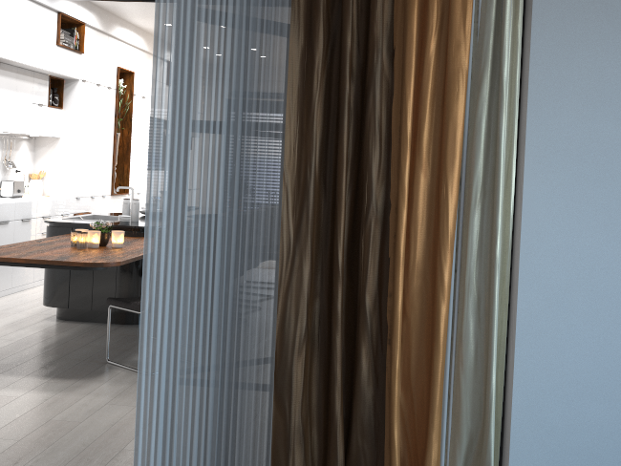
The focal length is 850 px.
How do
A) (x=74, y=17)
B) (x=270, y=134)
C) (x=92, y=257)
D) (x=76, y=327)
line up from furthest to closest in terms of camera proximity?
(x=74, y=17)
(x=76, y=327)
(x=92, y=257)
(x=270, y=134)

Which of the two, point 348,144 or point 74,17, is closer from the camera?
point 348,144

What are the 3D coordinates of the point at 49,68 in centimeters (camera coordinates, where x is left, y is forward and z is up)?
(290, 937, 183)

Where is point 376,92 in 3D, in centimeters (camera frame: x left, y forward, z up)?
(-23, 296, 50)

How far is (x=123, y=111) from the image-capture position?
1182 cm

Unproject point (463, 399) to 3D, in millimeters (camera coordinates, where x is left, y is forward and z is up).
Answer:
(-541, 3019, -586)

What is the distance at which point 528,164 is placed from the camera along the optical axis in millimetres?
3023

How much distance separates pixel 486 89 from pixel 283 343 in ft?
3.72

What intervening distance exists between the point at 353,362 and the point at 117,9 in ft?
28.4

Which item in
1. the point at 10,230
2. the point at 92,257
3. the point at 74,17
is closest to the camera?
the point at 92,257

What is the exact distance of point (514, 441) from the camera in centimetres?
310

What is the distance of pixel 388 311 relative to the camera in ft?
9.93

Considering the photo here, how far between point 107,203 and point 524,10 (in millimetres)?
9017

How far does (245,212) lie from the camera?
10.3 feet

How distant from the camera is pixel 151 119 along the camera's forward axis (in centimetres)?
315

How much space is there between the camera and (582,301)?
303 cm

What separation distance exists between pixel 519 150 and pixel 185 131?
126 cm

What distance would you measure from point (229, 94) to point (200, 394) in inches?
44.0

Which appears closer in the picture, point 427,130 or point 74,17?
point 427,130

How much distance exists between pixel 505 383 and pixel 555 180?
0.83 meters

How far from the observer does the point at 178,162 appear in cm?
315

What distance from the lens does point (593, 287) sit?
3.03 m
